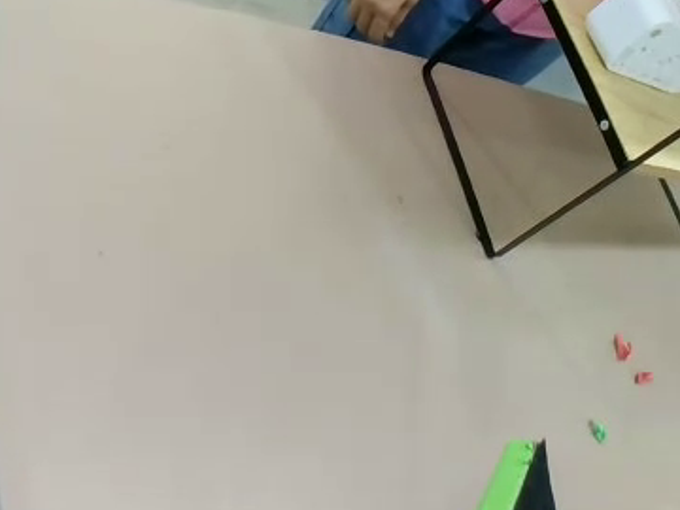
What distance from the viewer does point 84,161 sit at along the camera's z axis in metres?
0.467

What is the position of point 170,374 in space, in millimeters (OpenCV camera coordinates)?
(-112, 77, 435)

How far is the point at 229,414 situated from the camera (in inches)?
17.73

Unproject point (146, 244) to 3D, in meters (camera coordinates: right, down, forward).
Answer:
(-0.139, -0.008, 0.476)

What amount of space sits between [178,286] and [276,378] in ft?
0.326

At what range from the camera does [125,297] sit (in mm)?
439

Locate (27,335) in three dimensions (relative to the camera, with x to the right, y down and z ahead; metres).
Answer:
(-0.186, 0.044, 0.374)

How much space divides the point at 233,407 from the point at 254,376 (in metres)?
0.034

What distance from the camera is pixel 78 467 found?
354 mm

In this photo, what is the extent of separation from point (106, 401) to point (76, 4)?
1.115ft

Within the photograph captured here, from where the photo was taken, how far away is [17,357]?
36.2cm

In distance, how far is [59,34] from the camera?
500mm

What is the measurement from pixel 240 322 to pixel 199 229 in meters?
0.078

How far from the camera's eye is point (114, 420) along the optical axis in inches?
15.25

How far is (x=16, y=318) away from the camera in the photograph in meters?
0.374

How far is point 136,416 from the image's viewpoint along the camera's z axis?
40.0cm

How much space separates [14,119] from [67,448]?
22.7 cm
